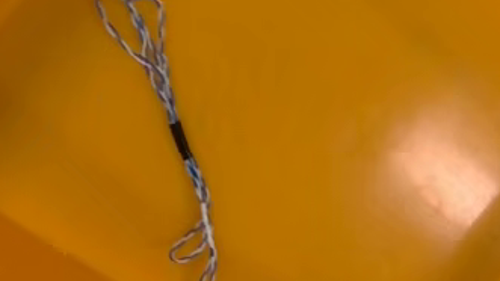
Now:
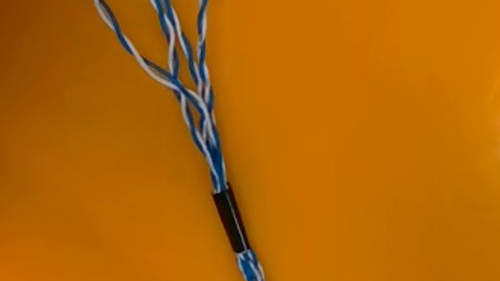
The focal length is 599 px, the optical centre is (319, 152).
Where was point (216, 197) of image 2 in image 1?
[172, 126]
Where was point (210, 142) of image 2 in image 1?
[168, 95]
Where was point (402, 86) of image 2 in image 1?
[267, 61]
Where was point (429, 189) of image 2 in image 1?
[288, 117]
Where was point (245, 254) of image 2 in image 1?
[190, 161]
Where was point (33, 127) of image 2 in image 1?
[67, 94]
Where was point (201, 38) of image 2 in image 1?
[161, 39]
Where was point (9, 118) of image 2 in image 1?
[54, 89]
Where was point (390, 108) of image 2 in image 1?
[262, 72]
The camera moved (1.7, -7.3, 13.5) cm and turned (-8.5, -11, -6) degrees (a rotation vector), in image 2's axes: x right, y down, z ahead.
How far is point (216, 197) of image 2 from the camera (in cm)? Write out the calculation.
Match in image 1: (172, 126)
Lens distortion: small
Without the rotation = (172, 126) rotated by (8.5, 11, 6) degrees = (296, 28)
Disparity in y = 28 - 197 = -169 px
Pixels from centre = 28 - 152 = -124 px
Depth = (focal length · move down - pixels from centre · move ahead) / disparity = (599 · (-7.3) - (-124) · 13.5) / (-169) = (-4372.7 - (-1674)) / (-169) = -2698.7 / (-169) = 16.0 cm
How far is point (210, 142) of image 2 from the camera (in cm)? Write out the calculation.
Match in image 1: (168, 95)
Lens distortion: small
Without the rotation = (168, 95) rotated by (8.5, 11, 6) degrees = (295, -3)
Disparity in y = -3 - 142 = -145 px
Pixels from centre = -3 - 152 = -155 px
Depth = (focal length · move down - pixels from centre · move ahead) / disparity = (599 · (-7.3) - (-155) · 13.5) / (-145) = (-4372.7 - (-2092.5)) / (-145) = -2280.2 / (-145) = 15.7 cm
